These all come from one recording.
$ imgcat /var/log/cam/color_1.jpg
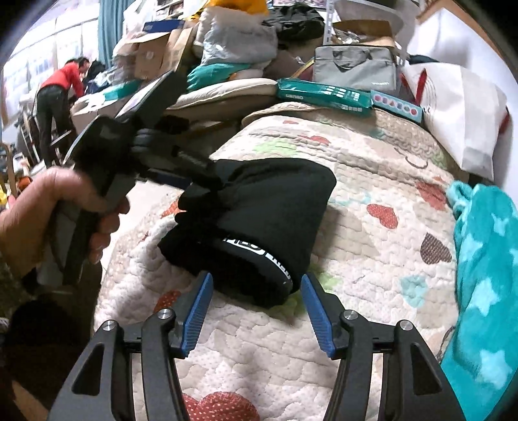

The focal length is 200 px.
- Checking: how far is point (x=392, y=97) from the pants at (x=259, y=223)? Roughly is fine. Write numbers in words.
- Twenty-eight inches
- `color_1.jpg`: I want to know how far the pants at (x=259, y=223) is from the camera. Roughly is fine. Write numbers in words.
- Seven inches
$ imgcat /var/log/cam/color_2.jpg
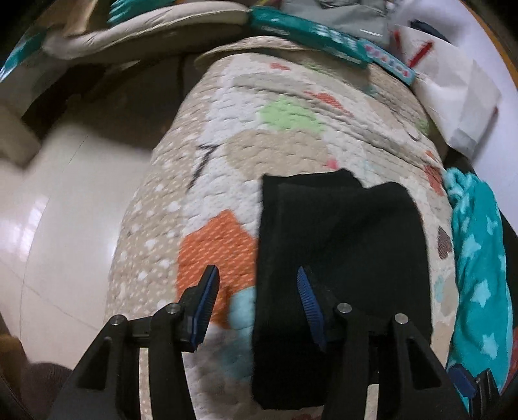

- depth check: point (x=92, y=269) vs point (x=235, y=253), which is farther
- Point (x=92, y=269)
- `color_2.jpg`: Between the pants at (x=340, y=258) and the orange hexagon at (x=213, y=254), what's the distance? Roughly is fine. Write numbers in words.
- Four inches
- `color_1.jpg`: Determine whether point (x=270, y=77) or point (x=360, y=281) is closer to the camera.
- Point (x=360, y=281)
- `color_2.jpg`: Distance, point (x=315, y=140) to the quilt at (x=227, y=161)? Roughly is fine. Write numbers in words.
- Five inches
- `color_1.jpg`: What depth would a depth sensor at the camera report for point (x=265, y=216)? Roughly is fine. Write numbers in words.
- Seven inches
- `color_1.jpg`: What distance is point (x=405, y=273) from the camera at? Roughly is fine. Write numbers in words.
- Eight inches
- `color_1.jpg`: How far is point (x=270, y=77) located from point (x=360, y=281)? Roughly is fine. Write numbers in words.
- Thirty-six inches
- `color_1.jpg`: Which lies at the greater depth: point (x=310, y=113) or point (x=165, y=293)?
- Point (x=310, y=113)
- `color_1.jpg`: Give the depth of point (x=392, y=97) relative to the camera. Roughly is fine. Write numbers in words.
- Nineteen inches
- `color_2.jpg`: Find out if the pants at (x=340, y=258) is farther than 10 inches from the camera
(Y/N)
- N
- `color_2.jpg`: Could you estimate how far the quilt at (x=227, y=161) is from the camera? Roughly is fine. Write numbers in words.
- Eight inches
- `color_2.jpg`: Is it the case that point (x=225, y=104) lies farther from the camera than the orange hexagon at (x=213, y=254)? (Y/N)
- Y
